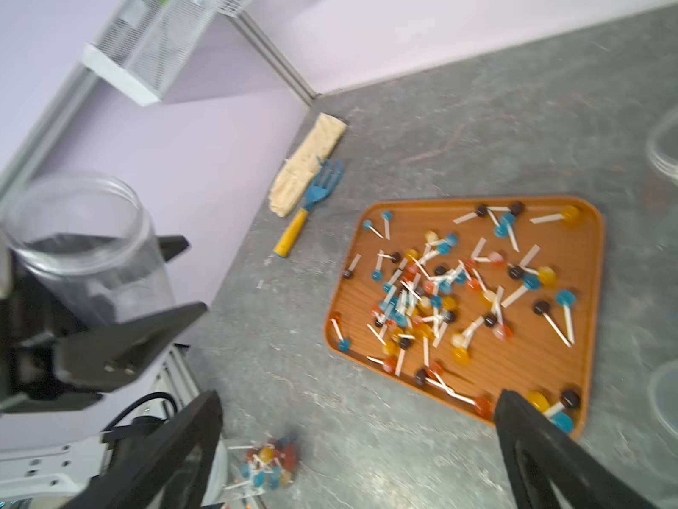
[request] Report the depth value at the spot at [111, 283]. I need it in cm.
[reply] Depth: 16.2 cm.
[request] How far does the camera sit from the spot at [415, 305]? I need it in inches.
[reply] Its depth is about 13.8 in.
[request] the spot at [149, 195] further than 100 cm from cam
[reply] no
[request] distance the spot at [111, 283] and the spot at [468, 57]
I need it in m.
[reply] approx 0.558 m
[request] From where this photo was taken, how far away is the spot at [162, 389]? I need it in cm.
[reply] 70.2 cm, roughly.
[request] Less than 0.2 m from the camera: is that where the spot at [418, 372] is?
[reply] no
